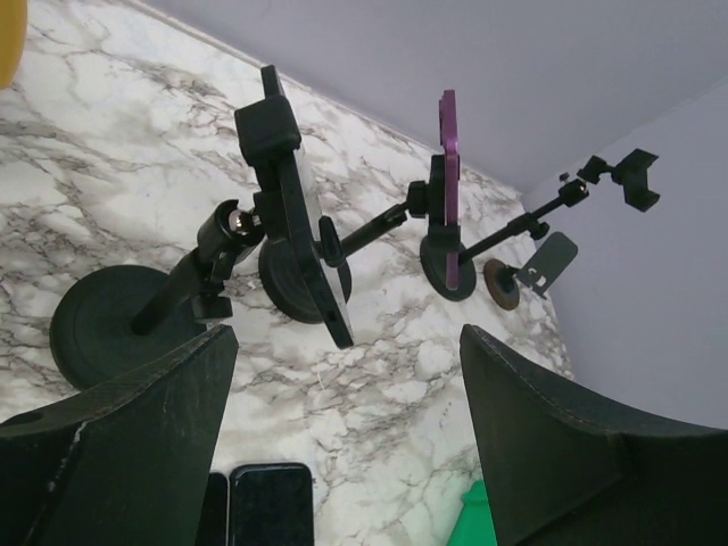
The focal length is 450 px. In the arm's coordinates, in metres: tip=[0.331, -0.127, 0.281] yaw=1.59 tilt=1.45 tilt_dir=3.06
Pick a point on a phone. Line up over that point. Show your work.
Phone: pixel (271, 495)
Going straight down, the gripper lands at: (121, 447)
Offset right in the picture ≈ 0.120 m
Offset up in the picture ≈ -0.025 m
Picture right, in the arm's axes = (cos(yaw), sin(yaw)) = (cos(1.59), sin(1.59)) = (-0.019, 1.000)
Picture up, in the arm's axes = (-sin(yaw), cos(yaw)) = (-1.000, -0.019)
Move = offset right × picture right + offset up × picture up = 0.120 × (-0.019, 1.000) + (-0.025) × (-1.000, -0.019) = (0.023, 0.120) m
Goal = tip + move = (0.331, -0.127) + (0.023, 0.120) = (0.354, -0.007) m
Length of the move = √(0.023² + 0.120²) = 0.122 m
Already lined up (within 0.02 m)? 0.122 ≥ 0.02, so no
